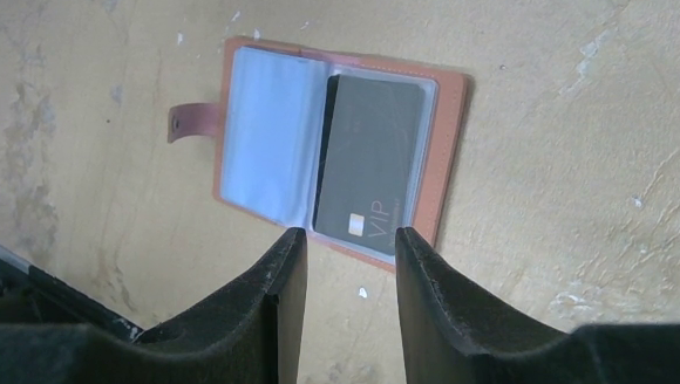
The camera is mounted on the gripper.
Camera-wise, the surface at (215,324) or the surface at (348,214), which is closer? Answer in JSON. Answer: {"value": "surface at (215,324)"}
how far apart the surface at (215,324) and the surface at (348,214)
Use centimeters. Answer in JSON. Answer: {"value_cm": 19.4}
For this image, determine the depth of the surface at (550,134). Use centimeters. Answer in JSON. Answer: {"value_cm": 21.7}
